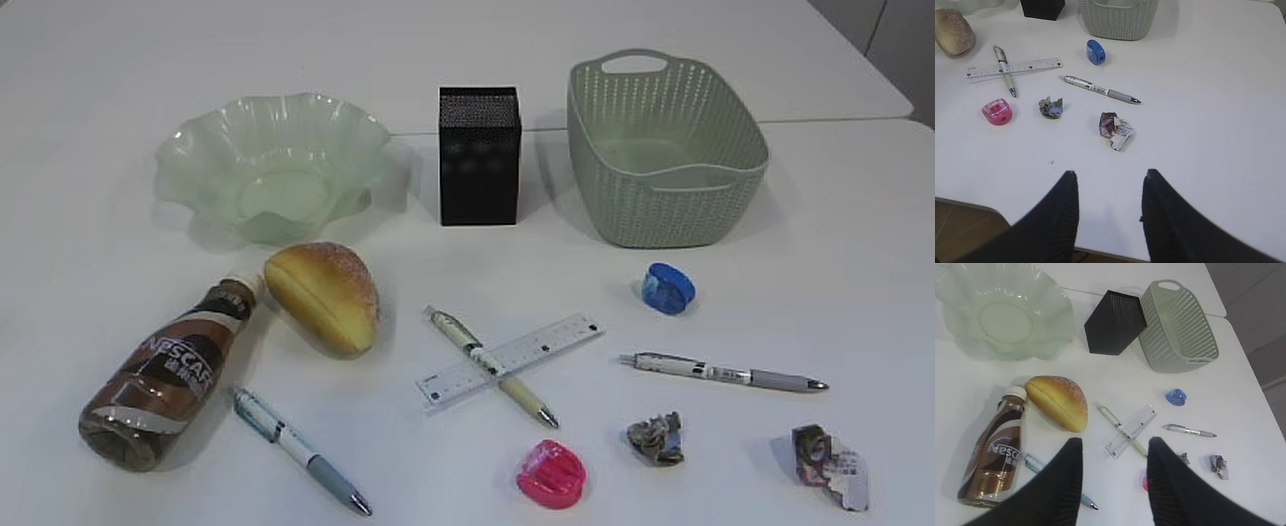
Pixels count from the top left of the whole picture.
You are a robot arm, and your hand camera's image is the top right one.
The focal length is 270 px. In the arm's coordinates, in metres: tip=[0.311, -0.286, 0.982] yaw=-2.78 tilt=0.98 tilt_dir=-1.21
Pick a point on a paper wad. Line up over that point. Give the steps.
Paper wad: at (1115, 129)
Spot straight below the gripper: (1106, 244)
Gap right in the image ~ 0.015 m
Gap up in the image ~ 0.152 m
Image right, in the arm's axes = (cos(yaw), sin(yaw)) = (cos(-2.78), sin(-2.78)) = (-0.935, -0.354)
Image up, in the arm's axes = (-sin(yaw), cos(yaw)) = (0.354, -0.935)
Move = gap right * image right + gap up * image up = 0.015 * (-0.935, -0.354) + 0.152 * (0.354, -0.935) = (0.040, -0.147) m
New position = tip + move = (0.311, -0.286) + (0.040, -0.147) = (0.351, -0.433) m
Distance to move = sqrt(0.040**2 + (-0.147)**2) = 0.152 m
Lined up to begin with (within 0.02 m)? 0.152 >= 0.02, so no
